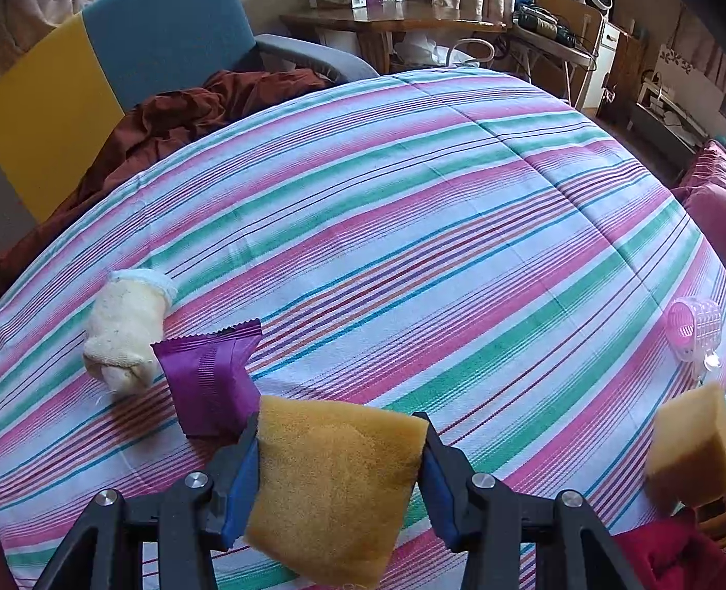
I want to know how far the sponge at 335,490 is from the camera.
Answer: Maybe 8.8 centimeters.
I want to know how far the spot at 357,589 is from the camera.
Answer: Maybe 7.8 centimeters.
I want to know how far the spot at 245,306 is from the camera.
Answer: Maybe 18.1 centimeters.
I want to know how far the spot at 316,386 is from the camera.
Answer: Maybe 15.4 centimeters.
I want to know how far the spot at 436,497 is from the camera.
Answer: Maybe 7.6 centimeters.
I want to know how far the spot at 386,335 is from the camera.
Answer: Maybe 16.8 centimeters.
